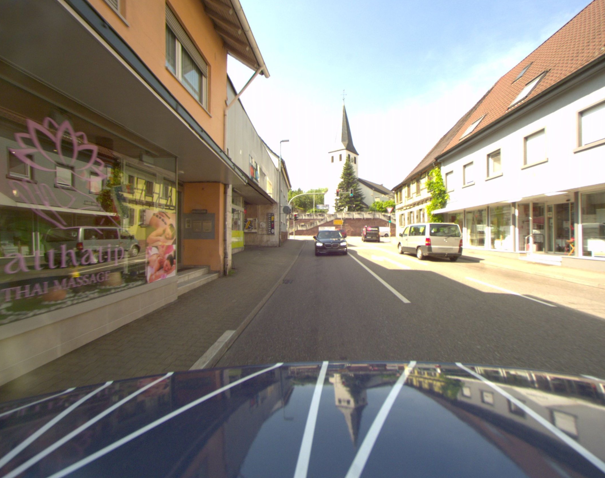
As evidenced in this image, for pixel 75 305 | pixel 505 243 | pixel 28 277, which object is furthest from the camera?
pixel 505 243

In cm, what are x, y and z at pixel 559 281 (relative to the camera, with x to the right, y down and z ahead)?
(820, 135, 754)

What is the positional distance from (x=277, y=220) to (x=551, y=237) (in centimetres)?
1583

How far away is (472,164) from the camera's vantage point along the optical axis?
14568 millimetres

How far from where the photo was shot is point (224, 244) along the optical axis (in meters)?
7.98

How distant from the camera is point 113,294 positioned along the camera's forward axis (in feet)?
14.0

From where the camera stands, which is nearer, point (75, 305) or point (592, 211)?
point (75, 305)

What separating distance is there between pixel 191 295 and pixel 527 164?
46.2 feet

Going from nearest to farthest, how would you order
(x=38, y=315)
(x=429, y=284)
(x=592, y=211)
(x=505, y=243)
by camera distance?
(x=38, y=315) → (x=429, y=284) → (x=592, y=211) → (x=505, y=243)

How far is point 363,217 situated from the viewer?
55.0 m

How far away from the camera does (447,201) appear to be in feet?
56.0

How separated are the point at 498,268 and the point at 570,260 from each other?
2.70m

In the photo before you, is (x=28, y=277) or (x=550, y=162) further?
(x=550, y=162)

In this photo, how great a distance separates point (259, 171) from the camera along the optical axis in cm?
1321

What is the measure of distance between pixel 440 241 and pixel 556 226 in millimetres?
5906

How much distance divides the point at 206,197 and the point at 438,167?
1741 cm

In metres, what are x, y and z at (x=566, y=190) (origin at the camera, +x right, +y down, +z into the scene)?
(9.00, -1.65, 7.95)

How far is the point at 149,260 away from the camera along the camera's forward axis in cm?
460

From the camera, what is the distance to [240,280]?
321 inches

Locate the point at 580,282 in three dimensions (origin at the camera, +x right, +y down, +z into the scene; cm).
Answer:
(857, 133, 722)

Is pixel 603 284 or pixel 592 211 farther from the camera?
pixel 592 211

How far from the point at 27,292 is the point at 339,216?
54151 millimetres

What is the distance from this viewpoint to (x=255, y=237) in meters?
19.0
